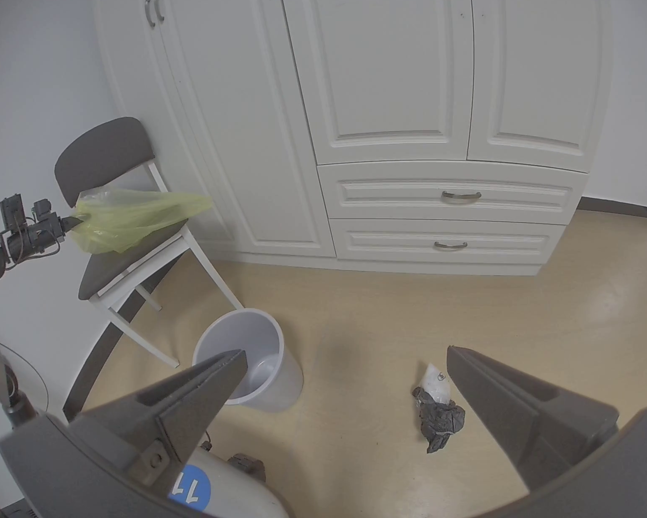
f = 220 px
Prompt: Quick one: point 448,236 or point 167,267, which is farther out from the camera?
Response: Point 167,267 is further.

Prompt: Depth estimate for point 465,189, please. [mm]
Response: Looks like 492 mm.

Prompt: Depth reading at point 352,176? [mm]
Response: It's 565 mm away.

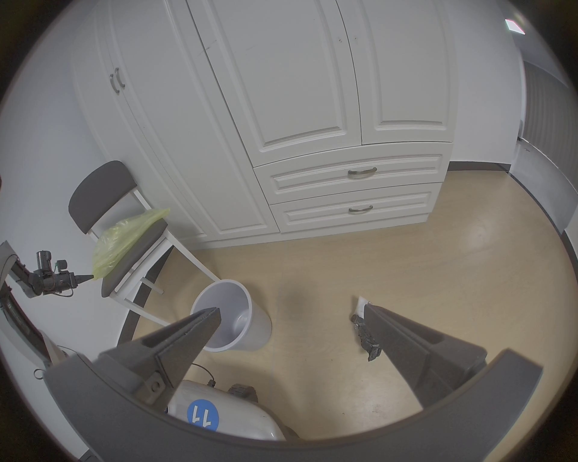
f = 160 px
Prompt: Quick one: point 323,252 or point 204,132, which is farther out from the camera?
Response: Point 323,252 is further.

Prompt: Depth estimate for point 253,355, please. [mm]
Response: Looks like 495 mm.

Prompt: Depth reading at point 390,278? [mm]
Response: It's 566 mm away.

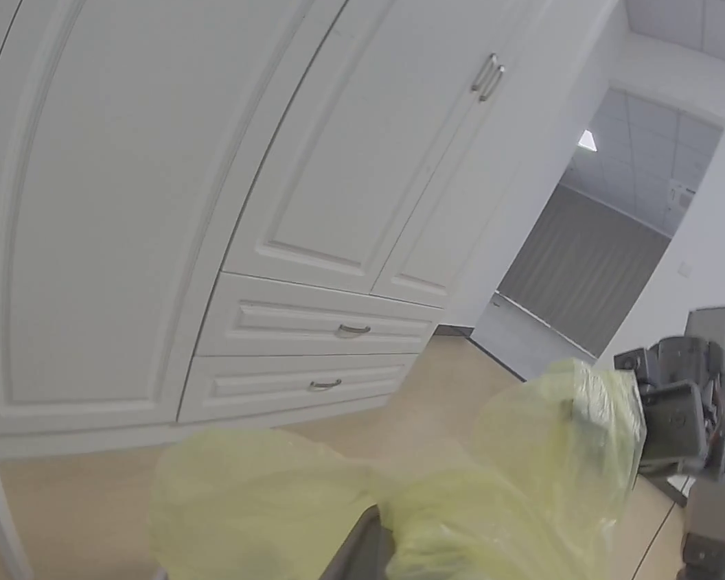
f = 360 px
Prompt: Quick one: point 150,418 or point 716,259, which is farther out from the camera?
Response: Point 716,259 is further.

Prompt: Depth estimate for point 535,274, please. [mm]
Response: Looks like 5754 mm.

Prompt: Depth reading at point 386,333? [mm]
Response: It's 1036 mm away.

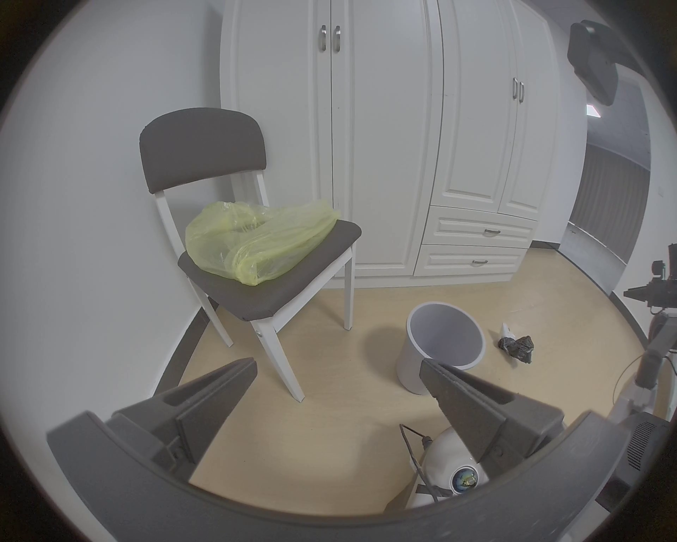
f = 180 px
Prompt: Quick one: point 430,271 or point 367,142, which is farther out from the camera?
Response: Point 430,271 is further.

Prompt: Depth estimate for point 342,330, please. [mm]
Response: Looks like 732 mm.

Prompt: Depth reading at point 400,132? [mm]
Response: It's 525 mm away.

